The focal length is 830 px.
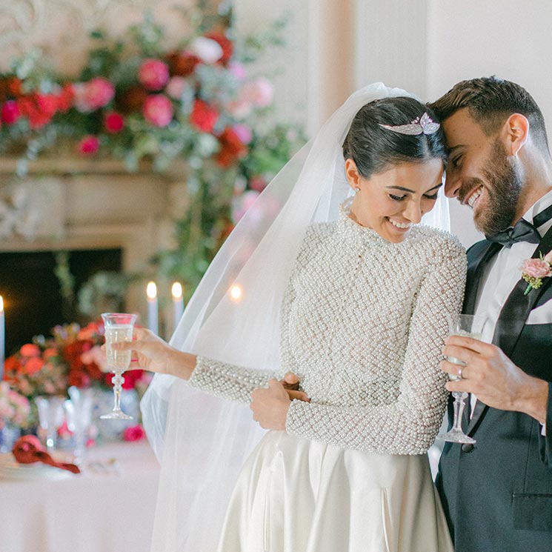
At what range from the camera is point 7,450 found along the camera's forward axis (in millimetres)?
3067

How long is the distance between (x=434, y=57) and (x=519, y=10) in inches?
24.0

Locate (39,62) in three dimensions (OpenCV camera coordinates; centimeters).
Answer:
(-122, -110, 431)

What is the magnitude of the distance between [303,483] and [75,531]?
1077mm

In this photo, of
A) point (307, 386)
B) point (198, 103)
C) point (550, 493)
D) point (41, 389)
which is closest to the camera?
point (550, 493)

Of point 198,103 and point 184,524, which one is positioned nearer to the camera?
point 184,524

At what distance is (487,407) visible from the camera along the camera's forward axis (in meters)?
1.87

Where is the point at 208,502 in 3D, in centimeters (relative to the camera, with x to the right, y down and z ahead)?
(-19, 65, 238)

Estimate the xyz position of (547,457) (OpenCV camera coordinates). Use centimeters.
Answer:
(56, 37, 170)

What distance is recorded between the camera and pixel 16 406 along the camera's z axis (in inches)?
121

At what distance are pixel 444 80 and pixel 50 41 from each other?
2.23m

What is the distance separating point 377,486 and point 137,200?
313cm

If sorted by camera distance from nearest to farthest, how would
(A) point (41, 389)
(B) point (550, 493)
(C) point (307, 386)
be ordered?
(B) point (550, 493)
(C) point (307, 386)
(A) point (41, 389)

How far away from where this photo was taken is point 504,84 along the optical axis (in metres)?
2.05

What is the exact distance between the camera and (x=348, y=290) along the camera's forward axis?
2106 mm

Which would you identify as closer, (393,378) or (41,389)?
(393,378)

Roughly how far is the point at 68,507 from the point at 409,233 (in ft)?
5.04

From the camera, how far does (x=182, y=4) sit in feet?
15.2

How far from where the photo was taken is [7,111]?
412cm

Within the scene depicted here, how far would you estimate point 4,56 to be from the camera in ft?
14.5

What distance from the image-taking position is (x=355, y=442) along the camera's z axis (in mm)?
1952

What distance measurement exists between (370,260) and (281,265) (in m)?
0.28
